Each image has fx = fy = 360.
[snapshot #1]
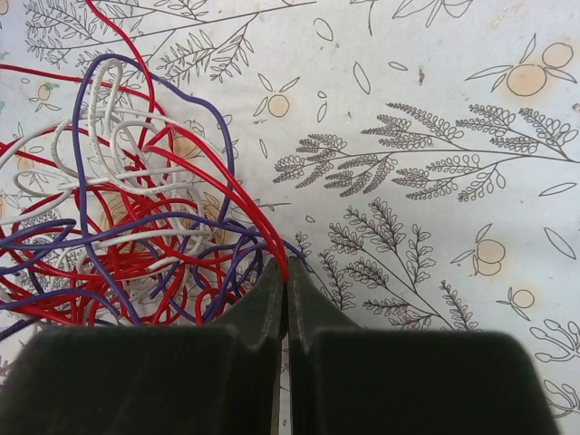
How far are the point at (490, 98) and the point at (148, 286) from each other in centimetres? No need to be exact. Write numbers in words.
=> Seventeen centimetres.
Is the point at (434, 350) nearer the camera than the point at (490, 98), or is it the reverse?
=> The point at (434, 350).
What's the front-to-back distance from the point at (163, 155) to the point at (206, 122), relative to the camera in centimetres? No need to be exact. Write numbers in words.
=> Two centimetres.
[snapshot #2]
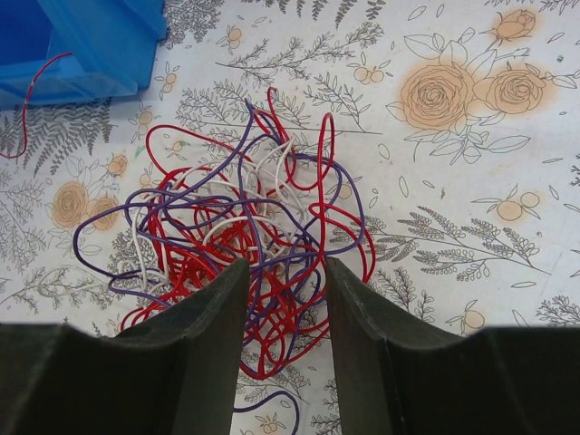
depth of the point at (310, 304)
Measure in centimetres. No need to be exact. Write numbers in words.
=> Twenty centimetres.
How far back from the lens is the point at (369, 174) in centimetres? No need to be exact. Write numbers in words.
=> Twenty-one centimetres.
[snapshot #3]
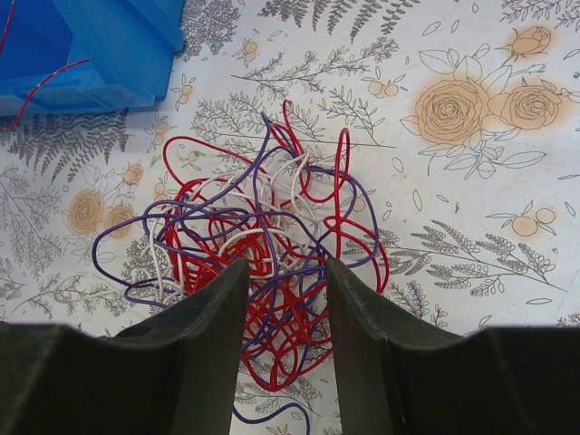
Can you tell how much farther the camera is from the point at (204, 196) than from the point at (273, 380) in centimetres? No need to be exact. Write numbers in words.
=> Five centimetres.
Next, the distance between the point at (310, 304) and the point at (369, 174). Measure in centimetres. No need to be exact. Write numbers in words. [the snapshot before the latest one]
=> Eight centimetres.
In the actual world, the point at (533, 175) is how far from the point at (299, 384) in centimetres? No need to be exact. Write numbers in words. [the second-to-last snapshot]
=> Seventeen centimetres.
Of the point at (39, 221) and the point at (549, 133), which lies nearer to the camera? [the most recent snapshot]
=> The point at (549, 133).
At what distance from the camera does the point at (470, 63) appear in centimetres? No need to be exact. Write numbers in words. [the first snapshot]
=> Twelve centimetres.
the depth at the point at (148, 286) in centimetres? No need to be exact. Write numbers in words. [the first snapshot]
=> Eighteen centimetres.
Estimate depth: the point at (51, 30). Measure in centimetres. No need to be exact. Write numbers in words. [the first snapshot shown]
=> Eighteen centimetres.
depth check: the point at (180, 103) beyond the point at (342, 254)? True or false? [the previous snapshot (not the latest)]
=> True.
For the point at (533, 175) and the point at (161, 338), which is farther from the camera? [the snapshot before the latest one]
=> The point at (533, 175).
